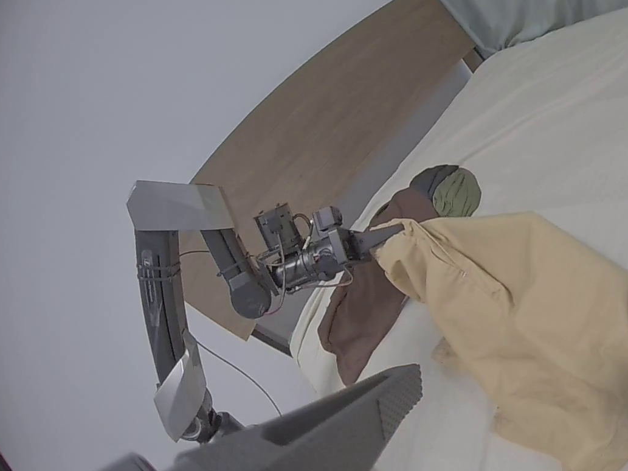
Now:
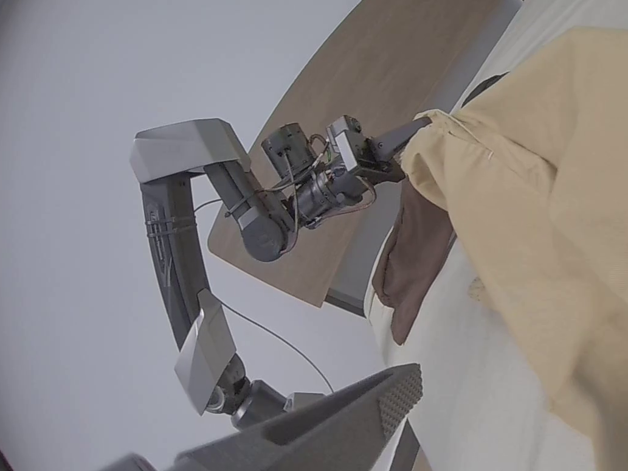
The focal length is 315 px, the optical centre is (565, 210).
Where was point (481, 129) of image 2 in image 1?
[453, 251]
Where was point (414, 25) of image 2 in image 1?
[370, 81]
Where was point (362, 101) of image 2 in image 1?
[310, 147]
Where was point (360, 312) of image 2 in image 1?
[286, 350]
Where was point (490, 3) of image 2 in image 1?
[442, 71]
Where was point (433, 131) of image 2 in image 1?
[408, 238]
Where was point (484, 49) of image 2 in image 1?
[429, 116]
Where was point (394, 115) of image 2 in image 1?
[339, 166]
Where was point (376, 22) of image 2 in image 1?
[336, 71]
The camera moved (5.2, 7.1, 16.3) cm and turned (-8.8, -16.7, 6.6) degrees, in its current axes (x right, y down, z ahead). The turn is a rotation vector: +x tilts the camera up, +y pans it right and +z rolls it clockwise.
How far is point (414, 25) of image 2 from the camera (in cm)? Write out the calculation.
Same point in image 1: (370, 81)
Lens distortion: too large to triangulate
Depth by eye: about 93.4 cm
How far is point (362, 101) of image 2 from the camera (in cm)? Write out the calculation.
Same point in image 1: (310, 147)
Lens distortion: too large to triangulate
Depth by eye: about 83.8 cm
